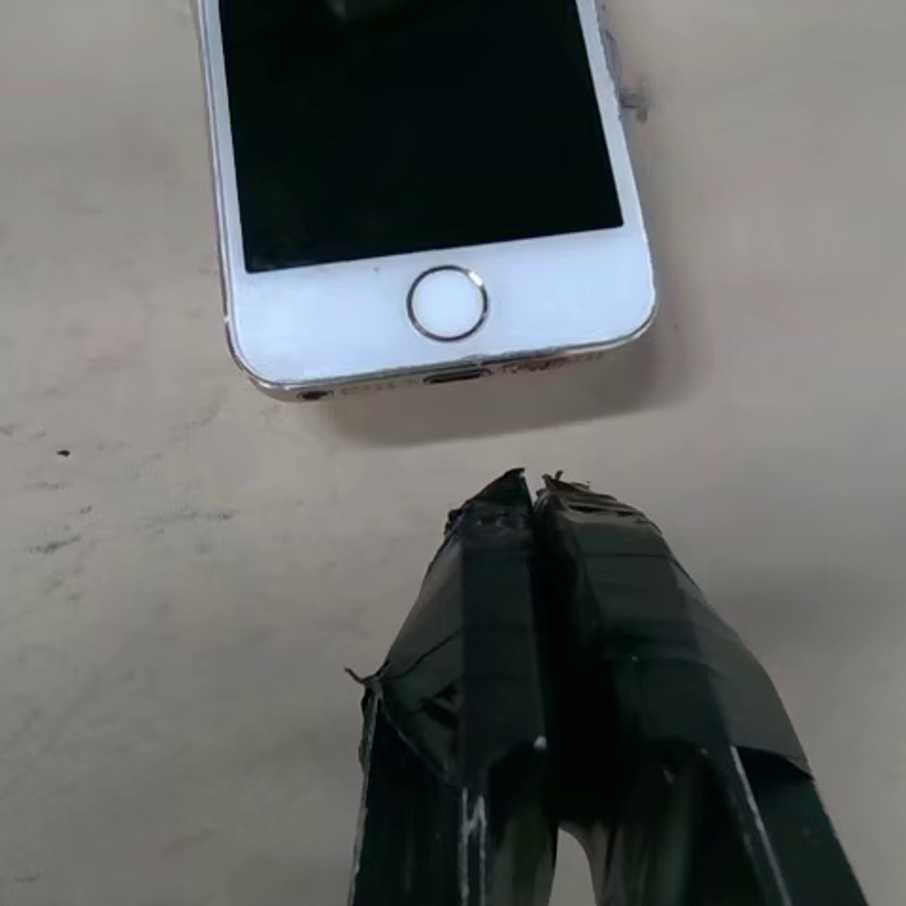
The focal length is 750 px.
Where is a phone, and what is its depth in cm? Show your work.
Position in the image: (431, 216)
Opposite edges: (217, 203), (630, 167)
Span in the image = sqrt((630 - 217)**2 + (203 - 167)**2) = 415 px
Actual span ~ 6.2 cm
Distance = focal length * actual span / span in the image = 750 * 6.2 / 415 = 11.2 cm
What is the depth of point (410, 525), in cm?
11.3
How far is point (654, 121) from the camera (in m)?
0.117
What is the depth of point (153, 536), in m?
0.111
